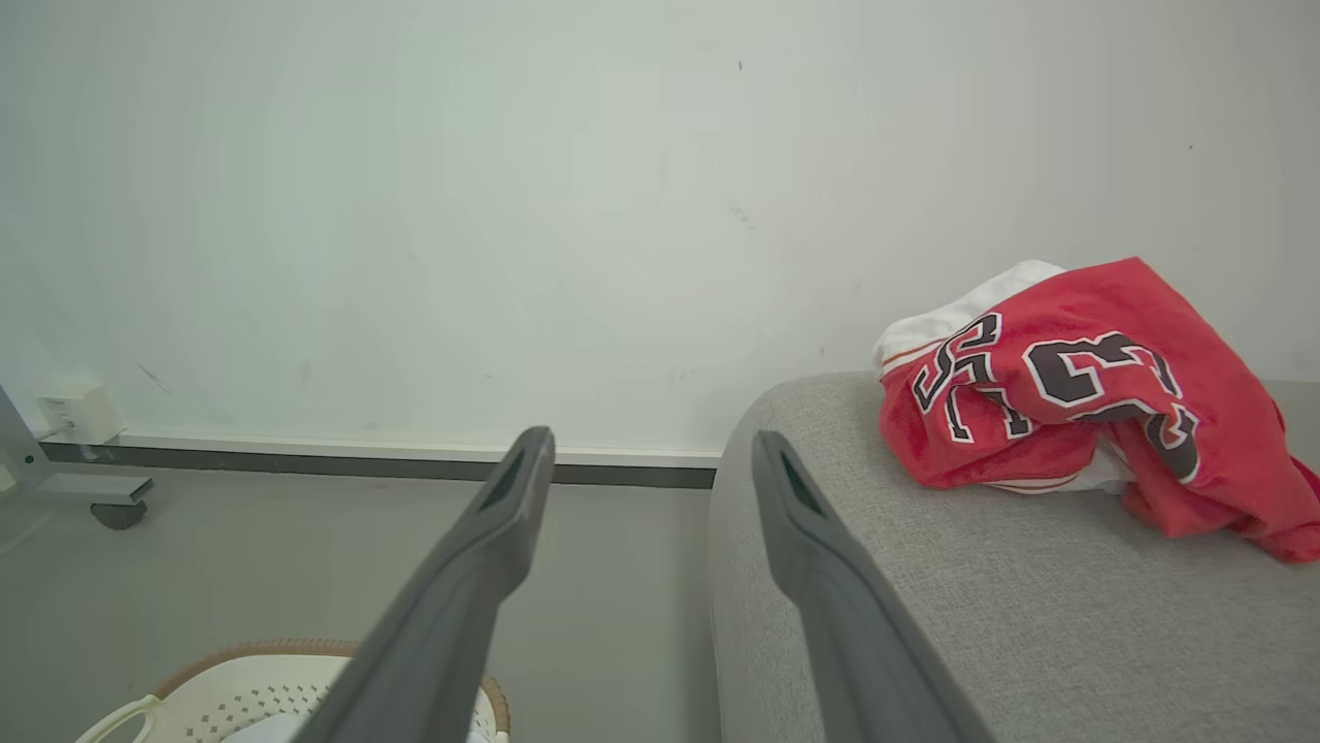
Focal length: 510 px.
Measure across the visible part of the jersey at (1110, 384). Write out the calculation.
Real size ≈ 12.9 cm
Edge pixels: (1089, 490), (1137, 258)
Apparent size = √((1137 - 1089)² + (490 - 258)²) = 237 px
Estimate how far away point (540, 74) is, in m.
0.548
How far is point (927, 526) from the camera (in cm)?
28.7
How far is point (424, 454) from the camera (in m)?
0.777
